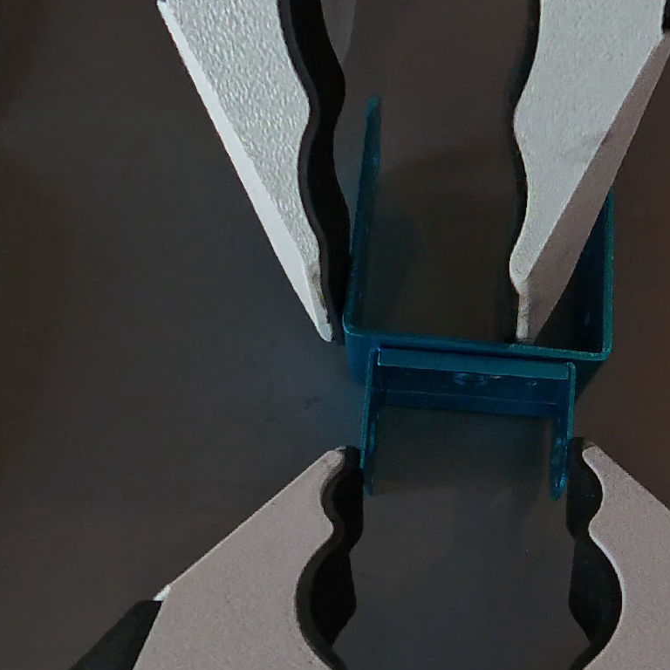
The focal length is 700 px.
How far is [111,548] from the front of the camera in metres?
0.157

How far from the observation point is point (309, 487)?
0.118 meters

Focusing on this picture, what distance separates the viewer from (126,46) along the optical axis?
21.6 cm

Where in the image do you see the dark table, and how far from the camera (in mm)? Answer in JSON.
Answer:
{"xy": [140, 311], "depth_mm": 182}

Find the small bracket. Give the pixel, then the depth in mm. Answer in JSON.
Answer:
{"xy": [470, 389], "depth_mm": 154}

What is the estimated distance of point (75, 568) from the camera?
155mm

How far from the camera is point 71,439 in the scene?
0.553ft

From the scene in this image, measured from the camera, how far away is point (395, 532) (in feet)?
0.504
